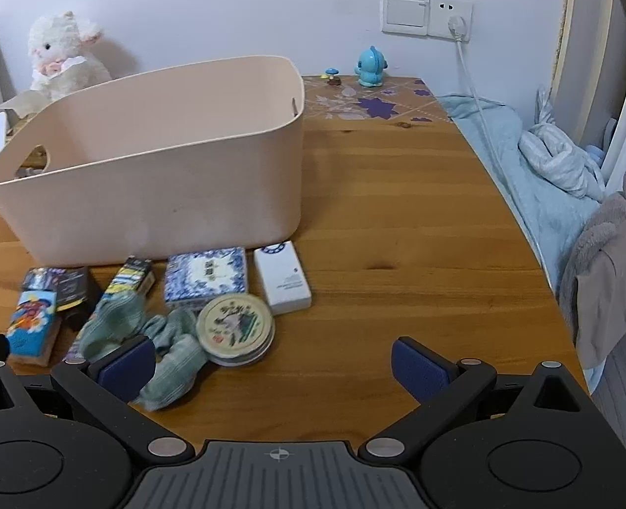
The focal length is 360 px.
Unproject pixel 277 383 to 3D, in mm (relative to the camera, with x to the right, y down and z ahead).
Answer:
(-23, 85, 234)

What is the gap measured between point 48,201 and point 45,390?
0.728 ft

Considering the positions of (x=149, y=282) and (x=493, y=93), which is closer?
(x=149, y=282)

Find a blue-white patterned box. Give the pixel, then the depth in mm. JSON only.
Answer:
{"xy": [206, 278], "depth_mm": 267}

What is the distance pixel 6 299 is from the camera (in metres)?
0.278

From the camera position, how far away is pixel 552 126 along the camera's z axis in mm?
560

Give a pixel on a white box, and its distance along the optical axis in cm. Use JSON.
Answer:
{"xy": [283, 276], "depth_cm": 27.8}

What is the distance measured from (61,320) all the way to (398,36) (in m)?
0.662

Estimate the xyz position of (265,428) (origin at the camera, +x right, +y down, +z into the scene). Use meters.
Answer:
(-0.028, 0.109, 0.212)

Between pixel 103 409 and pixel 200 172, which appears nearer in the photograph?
pixel 103 409

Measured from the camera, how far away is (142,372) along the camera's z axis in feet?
0.358

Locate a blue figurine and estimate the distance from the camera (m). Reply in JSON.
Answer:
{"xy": [369, 66], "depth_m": 0.552}

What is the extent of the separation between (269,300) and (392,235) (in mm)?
133

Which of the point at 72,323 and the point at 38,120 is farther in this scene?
the point at 38,120

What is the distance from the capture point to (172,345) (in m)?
0.229

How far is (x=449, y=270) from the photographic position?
30.0cm

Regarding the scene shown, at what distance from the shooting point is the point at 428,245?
1.052ft

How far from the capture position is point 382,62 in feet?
1.802

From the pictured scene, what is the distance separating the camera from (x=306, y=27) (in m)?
0.561

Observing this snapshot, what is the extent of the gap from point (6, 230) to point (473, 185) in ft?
1.882

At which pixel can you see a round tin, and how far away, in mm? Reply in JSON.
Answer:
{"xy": [236, 323], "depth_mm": 243}
